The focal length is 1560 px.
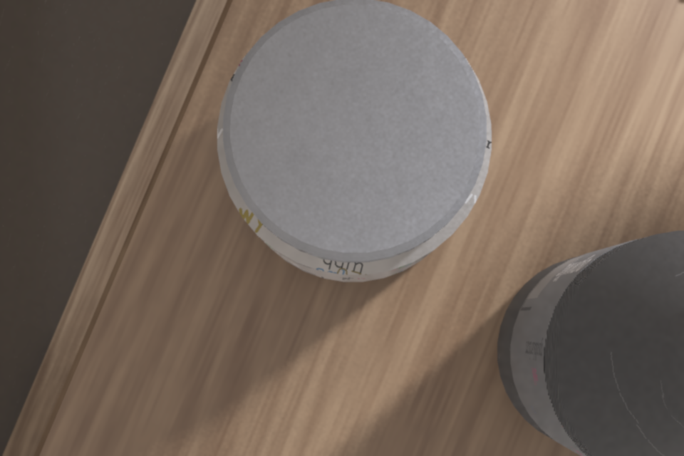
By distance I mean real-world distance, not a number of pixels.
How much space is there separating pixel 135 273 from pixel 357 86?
0.127 m

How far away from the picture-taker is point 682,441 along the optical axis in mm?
313

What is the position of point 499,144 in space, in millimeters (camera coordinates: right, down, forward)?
(49, -26, 490)

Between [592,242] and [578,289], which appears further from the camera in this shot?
[592,242]

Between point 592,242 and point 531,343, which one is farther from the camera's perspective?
point 592,242

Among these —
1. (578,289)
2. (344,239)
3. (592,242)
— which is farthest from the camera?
(592,242)

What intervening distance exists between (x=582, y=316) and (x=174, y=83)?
3.712 feet

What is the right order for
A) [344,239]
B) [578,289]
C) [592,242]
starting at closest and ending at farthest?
1. [578,289]
2. [344,239]
3. [592,242]

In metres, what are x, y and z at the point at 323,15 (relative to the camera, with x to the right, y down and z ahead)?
(-0.005, -0.054, 0.395)

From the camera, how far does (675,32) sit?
1.615 feet

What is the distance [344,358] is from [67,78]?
63.9cm

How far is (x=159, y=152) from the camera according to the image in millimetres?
1440

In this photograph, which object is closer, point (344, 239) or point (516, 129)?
point (344, 239)

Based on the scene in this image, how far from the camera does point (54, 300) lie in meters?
1.364

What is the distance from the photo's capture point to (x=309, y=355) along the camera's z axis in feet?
1.596

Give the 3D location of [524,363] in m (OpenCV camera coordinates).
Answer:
(0.048, 0.036, 0.412)

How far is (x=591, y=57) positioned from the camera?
1.614 feet

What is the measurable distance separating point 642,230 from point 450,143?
11.9 centimetres

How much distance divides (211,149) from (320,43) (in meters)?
0.105

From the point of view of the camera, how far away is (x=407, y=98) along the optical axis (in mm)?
393

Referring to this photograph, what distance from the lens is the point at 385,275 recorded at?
1.484 feet

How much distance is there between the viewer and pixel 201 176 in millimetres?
490
